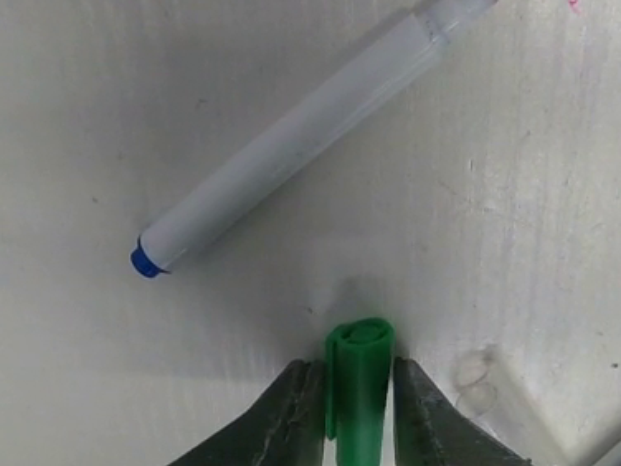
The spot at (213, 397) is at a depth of 15 cm.
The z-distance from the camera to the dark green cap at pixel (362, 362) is 13 cm.
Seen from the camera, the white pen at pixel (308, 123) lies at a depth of 12 cm.
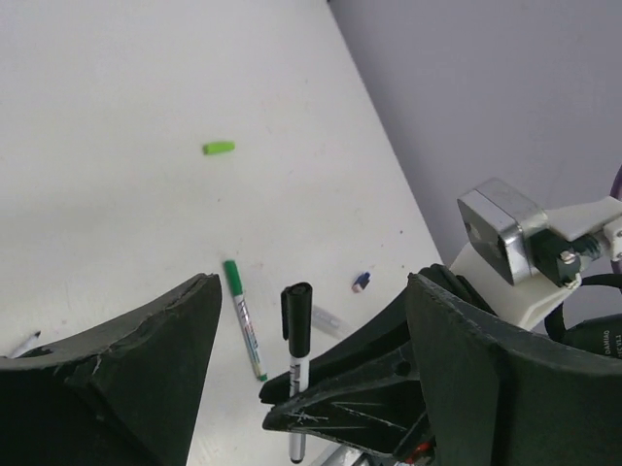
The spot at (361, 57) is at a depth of 80 cm.
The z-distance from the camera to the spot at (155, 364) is 9 cm.
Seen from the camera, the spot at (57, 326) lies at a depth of 32 cm.
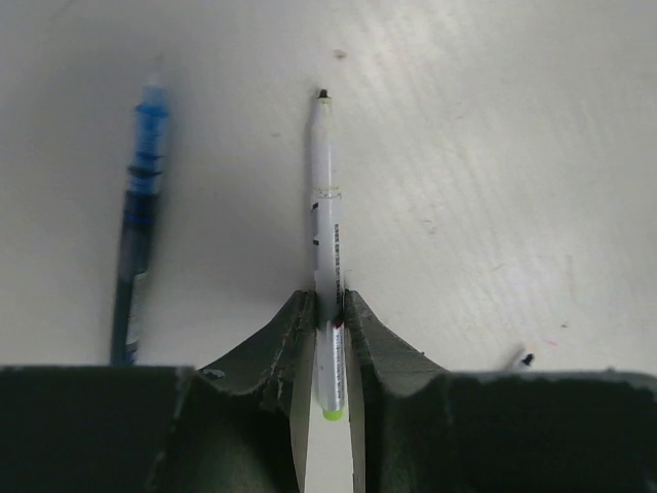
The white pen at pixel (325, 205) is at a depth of 13 cm.
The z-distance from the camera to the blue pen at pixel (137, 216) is 12 cm.
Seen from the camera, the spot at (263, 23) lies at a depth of 11 cm.
